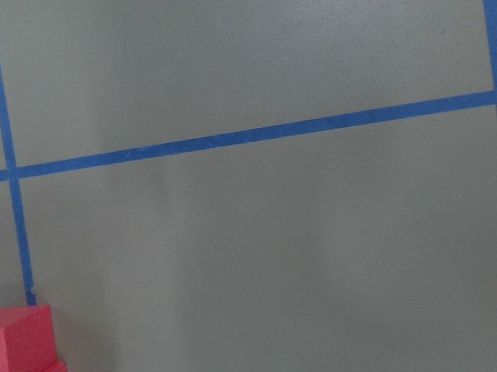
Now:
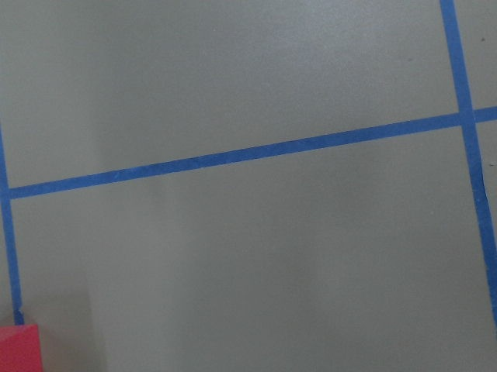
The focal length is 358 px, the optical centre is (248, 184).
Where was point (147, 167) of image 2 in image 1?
[160, 146]
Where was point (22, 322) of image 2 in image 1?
[34, 303]
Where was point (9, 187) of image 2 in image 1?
[17, 165]
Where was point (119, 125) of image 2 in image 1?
[129, 101]
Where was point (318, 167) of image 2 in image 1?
[340, 148]
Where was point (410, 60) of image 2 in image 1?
[443, 32]
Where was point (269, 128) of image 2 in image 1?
[289, 105]
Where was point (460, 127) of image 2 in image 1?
[494, 106]
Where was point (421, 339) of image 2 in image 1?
[443, 326]
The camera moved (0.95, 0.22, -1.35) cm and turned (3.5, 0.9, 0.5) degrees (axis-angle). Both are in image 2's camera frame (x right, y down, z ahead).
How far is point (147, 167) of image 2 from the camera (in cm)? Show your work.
In image 1: (160, 146)
Lens distortion: small
Corrected for the turn = (160, 146) rotated by (-3.5, -0.9, -0.5) degrees = (154, 169)
Shift in x = 154 − 147 = 7 px, too small to triangulate
Depth by eye ≈ 30.6 cm
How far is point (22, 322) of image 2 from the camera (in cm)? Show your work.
In image 1: (34, 303)
Lens distortion: small
Corrected for the turn = (34, 303) rotated by (-3.5, -0.9, -0.5) degrees = (22, 331)
Shift in y = 331 − 322 = 9 px, too small to triangulate
Depth by eye ≈ 31.8 cm
